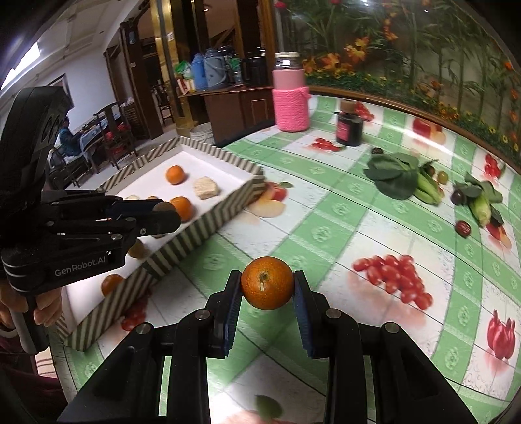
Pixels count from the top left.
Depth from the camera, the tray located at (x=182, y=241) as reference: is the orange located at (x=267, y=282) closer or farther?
closer
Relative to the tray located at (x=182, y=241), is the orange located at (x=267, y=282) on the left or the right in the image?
right
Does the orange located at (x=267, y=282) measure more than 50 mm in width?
no
